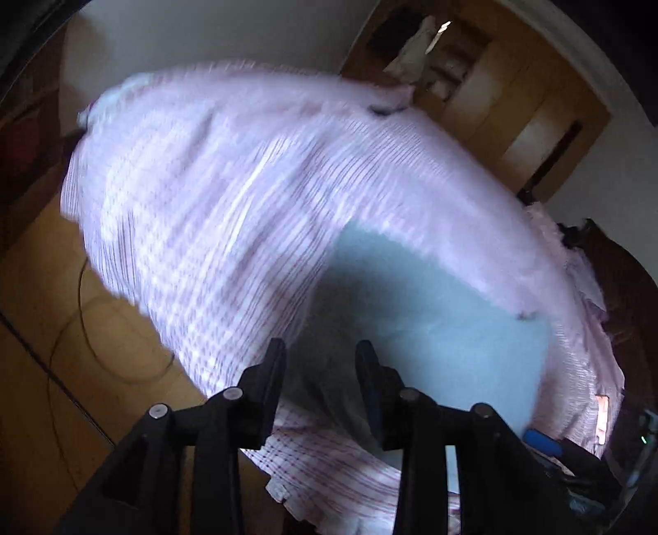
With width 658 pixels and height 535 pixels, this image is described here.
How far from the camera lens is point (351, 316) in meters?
0.183

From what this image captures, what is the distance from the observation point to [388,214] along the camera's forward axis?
245mm

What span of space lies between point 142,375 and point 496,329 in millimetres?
679

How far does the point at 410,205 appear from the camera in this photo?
273 mm

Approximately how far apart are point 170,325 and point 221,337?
0.054 metres

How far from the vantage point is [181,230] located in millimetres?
178

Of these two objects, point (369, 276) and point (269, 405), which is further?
point (369, 276)

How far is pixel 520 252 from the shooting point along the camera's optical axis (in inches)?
18.05

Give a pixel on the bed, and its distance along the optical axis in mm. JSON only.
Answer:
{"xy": [206, 198], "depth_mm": 187}

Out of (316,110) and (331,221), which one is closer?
(331,221)

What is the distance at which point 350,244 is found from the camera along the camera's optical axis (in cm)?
21.7

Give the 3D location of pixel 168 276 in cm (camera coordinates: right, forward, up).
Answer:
(-12.0, 17.6, 0.3)

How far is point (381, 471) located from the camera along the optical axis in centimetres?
12.3

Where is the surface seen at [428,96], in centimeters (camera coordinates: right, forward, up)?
(124.2, 211.0, 209.3)

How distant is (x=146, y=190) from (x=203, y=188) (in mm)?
54

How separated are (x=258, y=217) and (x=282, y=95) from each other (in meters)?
0.250

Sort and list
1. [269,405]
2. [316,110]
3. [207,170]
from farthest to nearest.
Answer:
[316,110] → [207,170] → [269,405]

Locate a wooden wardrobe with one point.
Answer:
[506, 87]

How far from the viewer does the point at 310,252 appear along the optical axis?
0.198m
